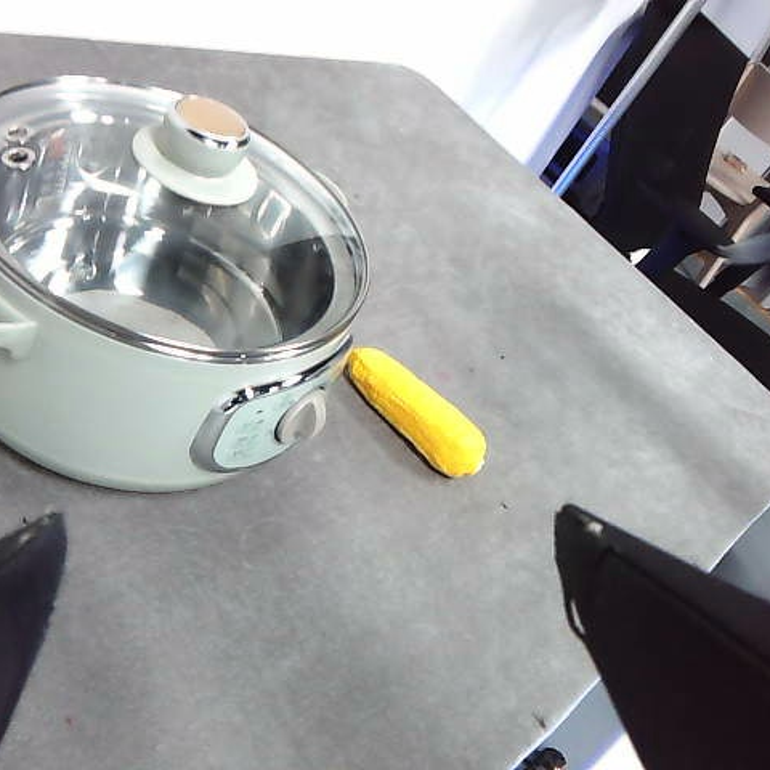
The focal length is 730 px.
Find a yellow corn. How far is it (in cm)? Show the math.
Pixel: (451, 441)
Opposite edges: (397, 428), (433, 392)
Span in the image = sqrt((433 - 397)^2 + (428 - 392)^2) = 51 px
Physical span: about 4.0 cm
Depth = focal length * physical span / span in the image = 730 * 4.0 / 51 = 57.3 cm
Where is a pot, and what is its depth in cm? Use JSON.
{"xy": [137, 308], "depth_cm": 52.9}
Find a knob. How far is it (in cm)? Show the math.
Pixel: (302, 424)
Opposite edges: (282, 442), (325, 398)
Span in the image = sqrt((325 - 282)^2 + (442 - 398)^2) = 62 px
Physical span: about 3.5 cm
Depth = focal length * physical span / span in the image = 730 * 3.5 / 62 = 41.2 cm
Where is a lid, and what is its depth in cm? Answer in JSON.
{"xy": [84, 223], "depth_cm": 48.3}
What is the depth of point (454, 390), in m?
0.640
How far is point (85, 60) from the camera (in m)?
0.766
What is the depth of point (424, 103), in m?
1.064
